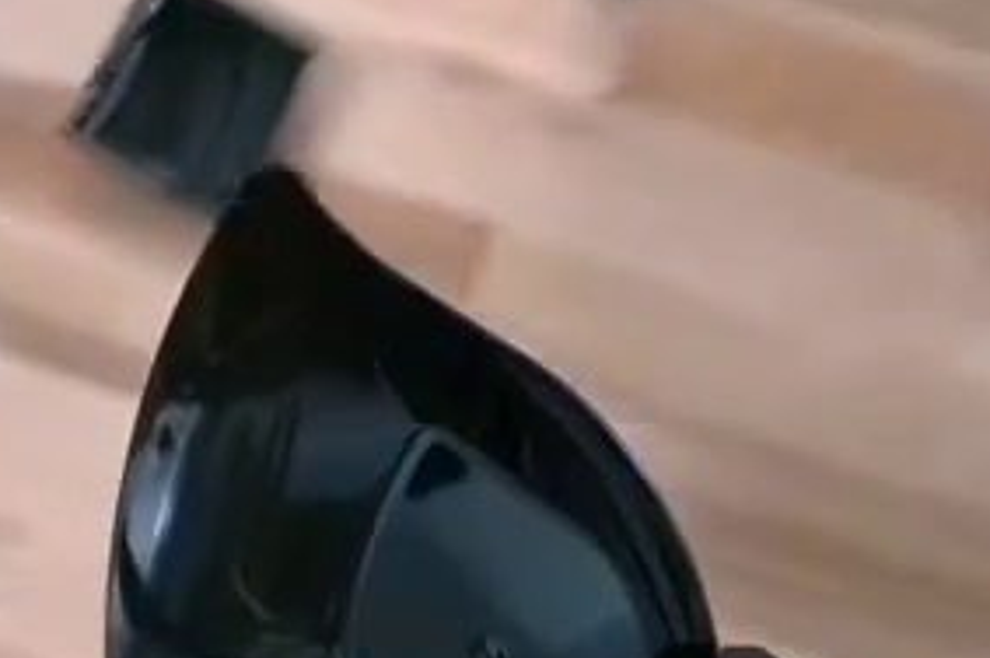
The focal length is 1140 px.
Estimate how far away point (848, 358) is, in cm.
31.6
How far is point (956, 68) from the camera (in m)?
0.313
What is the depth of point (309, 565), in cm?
13.2
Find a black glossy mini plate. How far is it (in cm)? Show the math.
Location: (190, 89)
Endpoints: (143, 174), (242, 9)
Span in the image = √((242 − 143)² + (174 − 9)²) = 192 px
True span ≈ 5.8 cm
Distance = focal length × true span ÷ span in the image = 1140 × 5.8 ÷ 192 = 34.4 cm
